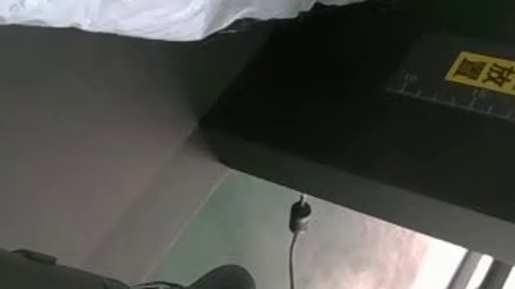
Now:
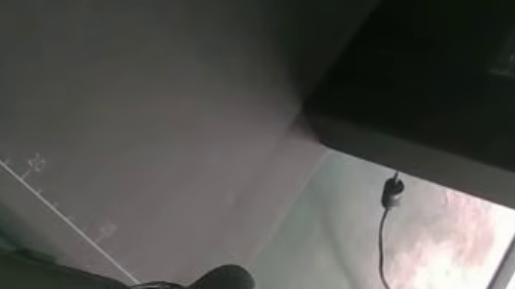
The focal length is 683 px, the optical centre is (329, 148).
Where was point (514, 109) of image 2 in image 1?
[406, 127]
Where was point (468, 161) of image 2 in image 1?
[359, 178]
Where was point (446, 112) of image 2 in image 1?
[340, 130]
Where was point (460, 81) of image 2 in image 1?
[356, 99]
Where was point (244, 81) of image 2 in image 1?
[132, 93]
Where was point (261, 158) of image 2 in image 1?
[153, 175]
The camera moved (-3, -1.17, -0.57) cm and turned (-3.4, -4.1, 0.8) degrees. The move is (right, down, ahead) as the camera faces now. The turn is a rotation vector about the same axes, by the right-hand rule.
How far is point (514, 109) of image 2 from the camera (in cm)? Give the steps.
In image 1: (406, 127)
Lens distortion: small
Without the rotation = (406, 127) rotated by (3.4, 4.1, -0.8) degrees = (456, 84)
Parallax in x = 456 - 514 = -58 px
Pixels from centre = 456 - 329 = 127 px
Depth = (focal length * move right - pixels from centre * move ahead) / parallax = (683 * (-3) - 127 * (-0.57)) / (-58) = (-2049 - (-72.39)) / (-58) = -1976.61 / (-58) = 34.1 cm
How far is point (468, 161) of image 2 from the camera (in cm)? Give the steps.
In image 1: (359, 178)
Lens distortion: small
Without the rotation = (359, 178) rotated by (3.4, 4.1, -0.8) degrees = (408, 137)
Parallax in x = 408 - 468 = -60 px
Pixels from centre = 408 - 329 = 79 px
Depth = (focal length * move right - pixels from centre * move ahead) / parallax = (683 * (-3) - 79 * (-0.57)) / (-60) = (-2049 - (-45.03)) / (-60) = -2003.97 / (-60) = 33.4 cm
